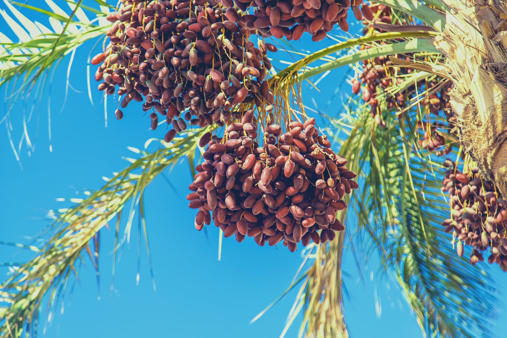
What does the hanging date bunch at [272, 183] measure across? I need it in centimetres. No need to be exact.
approx. 35 centimetres
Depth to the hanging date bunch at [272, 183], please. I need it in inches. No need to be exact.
approx. 53 inches
